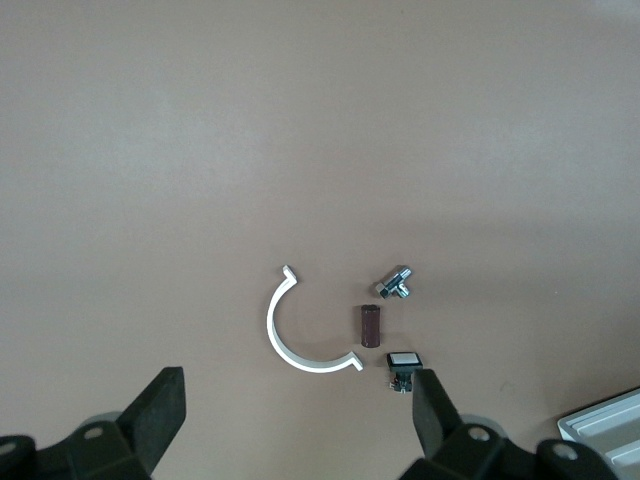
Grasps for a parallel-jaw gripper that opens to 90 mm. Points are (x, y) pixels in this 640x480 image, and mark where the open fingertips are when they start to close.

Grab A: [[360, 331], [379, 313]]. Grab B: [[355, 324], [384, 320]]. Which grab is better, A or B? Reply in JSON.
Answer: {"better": "B", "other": "too_narrow"}

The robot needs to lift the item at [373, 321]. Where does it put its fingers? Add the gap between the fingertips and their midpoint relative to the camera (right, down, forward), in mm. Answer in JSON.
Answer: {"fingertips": [[354, 324], [384, 324]], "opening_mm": 47, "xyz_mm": [73, 125, 607]}

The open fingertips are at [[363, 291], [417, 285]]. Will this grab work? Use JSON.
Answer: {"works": true}

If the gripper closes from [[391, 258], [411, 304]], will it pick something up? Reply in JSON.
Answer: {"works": true}

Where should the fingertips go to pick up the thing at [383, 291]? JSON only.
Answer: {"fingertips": [[386, 270], [407, 300]]}

